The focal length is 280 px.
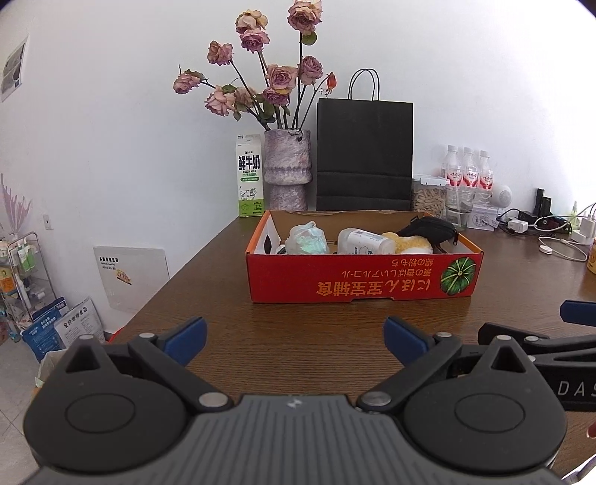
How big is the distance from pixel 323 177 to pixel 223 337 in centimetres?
52.4

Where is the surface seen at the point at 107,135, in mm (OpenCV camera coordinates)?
(-736, -446, 839)

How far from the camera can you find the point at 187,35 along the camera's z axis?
2.229 ft

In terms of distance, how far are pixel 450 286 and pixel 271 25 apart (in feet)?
2.811

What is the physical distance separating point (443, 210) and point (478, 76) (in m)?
0.484

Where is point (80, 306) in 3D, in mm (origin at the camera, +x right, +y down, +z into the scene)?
(-1093, 287, 1078)

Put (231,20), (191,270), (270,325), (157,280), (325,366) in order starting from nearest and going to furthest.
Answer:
(325,366) → (270,325) → (191,270) → (231,20) → (157,280)

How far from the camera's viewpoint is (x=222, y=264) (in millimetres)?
488

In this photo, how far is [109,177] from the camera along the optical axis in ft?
2.962

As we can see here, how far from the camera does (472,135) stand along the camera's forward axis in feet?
2.287

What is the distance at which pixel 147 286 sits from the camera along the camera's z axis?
1.056 metres

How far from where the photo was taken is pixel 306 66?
0.545 metres

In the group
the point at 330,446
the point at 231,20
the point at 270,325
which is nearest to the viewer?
the point at 330,446

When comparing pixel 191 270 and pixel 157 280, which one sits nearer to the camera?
pixel 191 270

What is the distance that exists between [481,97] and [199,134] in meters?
0.929

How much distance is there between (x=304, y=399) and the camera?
0.059 meters

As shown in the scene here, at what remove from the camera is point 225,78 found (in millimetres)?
735

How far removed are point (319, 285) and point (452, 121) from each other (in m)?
0.721

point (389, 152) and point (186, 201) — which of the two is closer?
point (389, 152)

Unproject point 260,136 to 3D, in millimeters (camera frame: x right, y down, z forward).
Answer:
(-103, -334, 770)

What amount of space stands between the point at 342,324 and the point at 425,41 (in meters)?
0.859

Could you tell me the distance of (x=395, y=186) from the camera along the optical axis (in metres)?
0.689

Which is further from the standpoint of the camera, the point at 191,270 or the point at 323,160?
the point at 323,160
